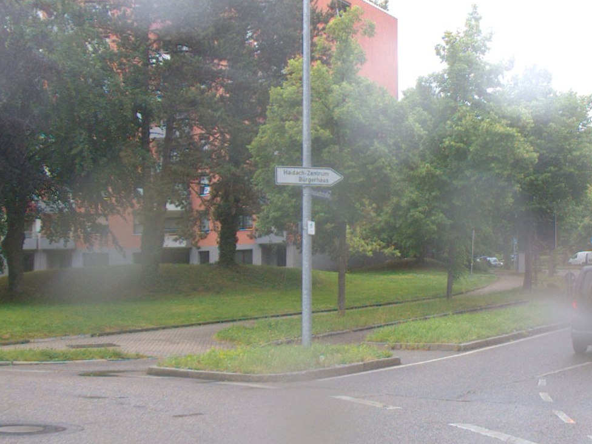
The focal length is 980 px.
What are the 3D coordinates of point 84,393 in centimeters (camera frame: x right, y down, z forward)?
(-283, 220, 1329)

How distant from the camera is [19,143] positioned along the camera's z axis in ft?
114

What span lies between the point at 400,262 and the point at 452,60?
39.8 m

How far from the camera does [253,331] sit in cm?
2847

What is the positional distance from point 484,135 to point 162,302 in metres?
14.1

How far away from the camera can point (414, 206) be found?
38.1 m

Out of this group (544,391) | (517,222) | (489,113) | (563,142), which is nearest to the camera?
(544,391)

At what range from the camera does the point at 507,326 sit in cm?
2395

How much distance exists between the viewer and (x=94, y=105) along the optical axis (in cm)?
4074

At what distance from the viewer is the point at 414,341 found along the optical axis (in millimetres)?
22501

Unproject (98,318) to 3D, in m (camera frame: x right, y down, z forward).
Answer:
(-6.40, 3.01, 32.29)

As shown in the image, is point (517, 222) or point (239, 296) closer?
point (239, 296)

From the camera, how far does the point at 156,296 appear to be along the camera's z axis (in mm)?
43218

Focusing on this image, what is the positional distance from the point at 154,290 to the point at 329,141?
42.8 ft

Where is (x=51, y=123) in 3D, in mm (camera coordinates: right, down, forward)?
(-10033, -3844, 41278)

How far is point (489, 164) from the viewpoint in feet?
123

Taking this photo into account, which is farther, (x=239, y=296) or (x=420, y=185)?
(x=239, y=296)

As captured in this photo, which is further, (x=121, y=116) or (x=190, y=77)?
(x=190, y=77)

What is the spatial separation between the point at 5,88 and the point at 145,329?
10.2 metres

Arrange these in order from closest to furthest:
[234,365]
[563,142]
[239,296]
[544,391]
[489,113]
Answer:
[544,391], [234,365], [489,113], [239,296], [563,142]

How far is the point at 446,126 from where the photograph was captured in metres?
39.5

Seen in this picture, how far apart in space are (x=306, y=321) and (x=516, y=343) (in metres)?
9.45

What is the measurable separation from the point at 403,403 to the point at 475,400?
1175 mm
